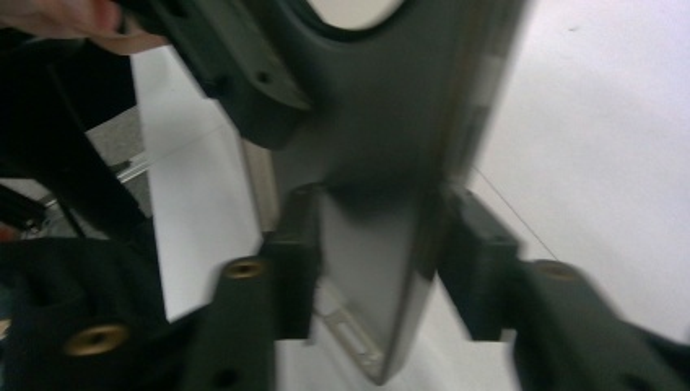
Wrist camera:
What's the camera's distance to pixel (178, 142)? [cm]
The depth is 28.3 cm.
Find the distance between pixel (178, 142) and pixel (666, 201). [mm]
approx 315 mm
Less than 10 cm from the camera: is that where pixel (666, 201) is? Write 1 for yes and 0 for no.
0
